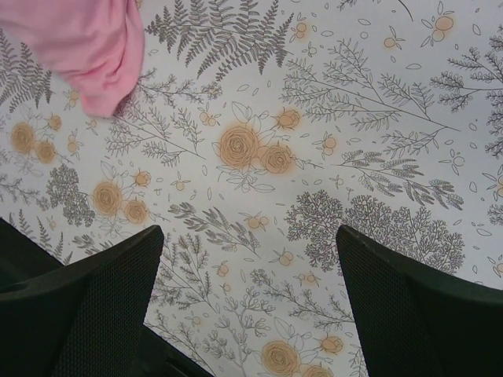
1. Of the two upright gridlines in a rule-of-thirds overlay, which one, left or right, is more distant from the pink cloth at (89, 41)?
right
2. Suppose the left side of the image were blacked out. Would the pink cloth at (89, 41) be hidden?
yes
